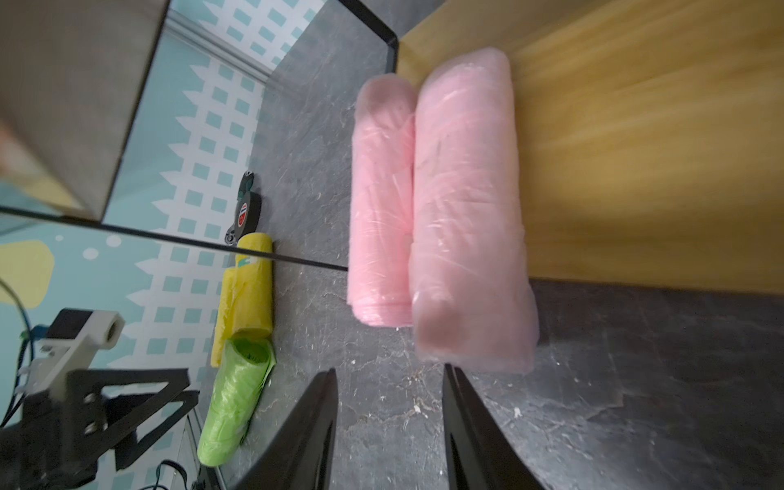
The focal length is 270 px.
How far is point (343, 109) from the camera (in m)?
0.337
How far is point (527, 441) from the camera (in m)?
0.127
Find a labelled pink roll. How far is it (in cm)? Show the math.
Location: (382, 140)
Opposite edges: (379, 326), (384, 75)
Size in pixels = √((384 − 379)² + (326 − 75)²) = 251 px
Real size ≈ 14.4 cm
Distance from the camera = focal length × real size / size in pixels = 270 × 14.4 / 251 = 15.5 cm
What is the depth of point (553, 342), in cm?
12.7
